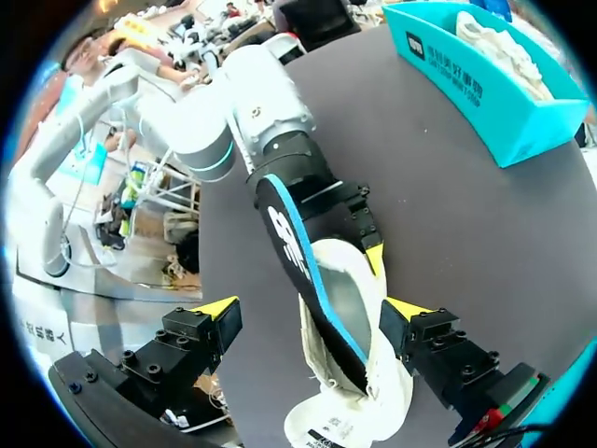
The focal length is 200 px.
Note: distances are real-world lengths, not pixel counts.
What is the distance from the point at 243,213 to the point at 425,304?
36.1 cm

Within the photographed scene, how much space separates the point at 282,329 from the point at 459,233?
0.300 metres

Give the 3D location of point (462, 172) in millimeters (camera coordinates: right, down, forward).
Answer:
(214, -82, 210)

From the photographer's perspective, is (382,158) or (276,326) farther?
(276,326)

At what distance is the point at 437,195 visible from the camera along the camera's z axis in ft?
0.735

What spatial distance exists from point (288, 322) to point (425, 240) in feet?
0.777

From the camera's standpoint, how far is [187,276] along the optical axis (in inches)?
69.05

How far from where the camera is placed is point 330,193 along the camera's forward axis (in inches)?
8.17

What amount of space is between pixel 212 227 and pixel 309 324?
0.366m

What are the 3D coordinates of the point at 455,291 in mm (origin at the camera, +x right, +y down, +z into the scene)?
(181, 78, 189)

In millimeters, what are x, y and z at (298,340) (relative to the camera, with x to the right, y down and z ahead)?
(-21, 174, 274)

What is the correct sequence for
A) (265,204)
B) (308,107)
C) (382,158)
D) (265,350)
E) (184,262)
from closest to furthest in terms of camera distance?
(265,204)
(382,158)
(265,350)
(308,107)
(184,262)

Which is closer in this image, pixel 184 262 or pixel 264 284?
pixel 264 284

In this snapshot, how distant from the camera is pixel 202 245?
1.455 ft

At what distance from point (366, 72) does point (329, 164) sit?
26.1cm

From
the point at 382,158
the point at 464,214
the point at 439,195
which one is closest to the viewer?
the point at 464,214

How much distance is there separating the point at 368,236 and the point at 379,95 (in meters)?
0.288

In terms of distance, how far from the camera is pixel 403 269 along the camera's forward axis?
229 mm

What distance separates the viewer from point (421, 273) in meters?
0.217

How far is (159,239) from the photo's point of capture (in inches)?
59.18

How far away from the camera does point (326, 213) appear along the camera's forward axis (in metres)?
0.299

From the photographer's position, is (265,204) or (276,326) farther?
(276,326)

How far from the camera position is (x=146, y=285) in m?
1.611
